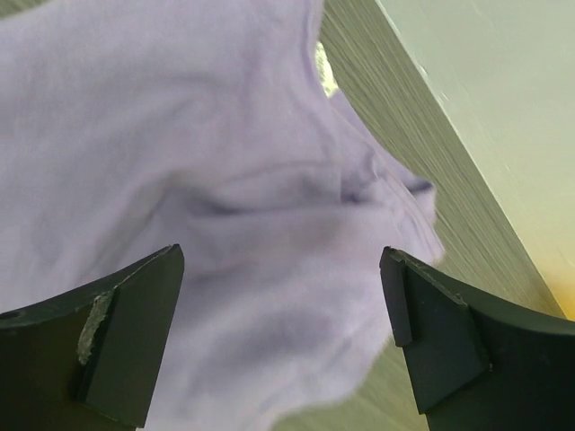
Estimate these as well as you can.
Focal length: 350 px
1. Judge whether the surface at (x=452, y=169) lies more than 4.8 in away from the camera. (Y/N)
Y
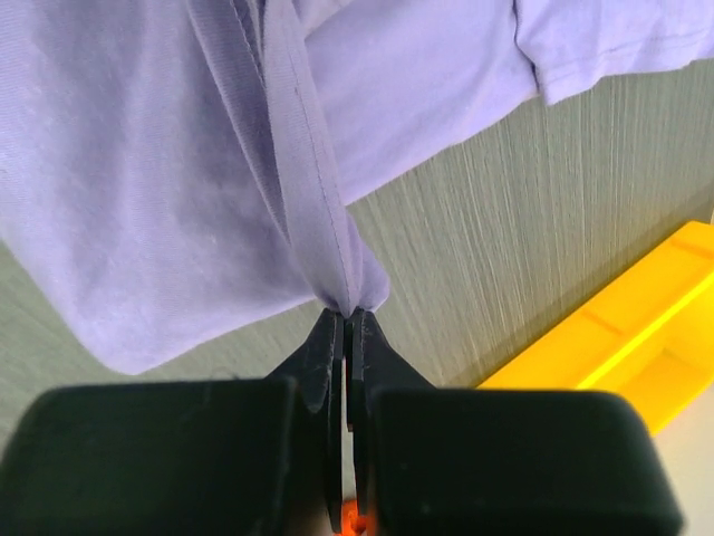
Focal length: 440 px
2. Judge whether the surface at (x=362, y=343) lies more than 2 in away from the camera. (Y/N)
Y
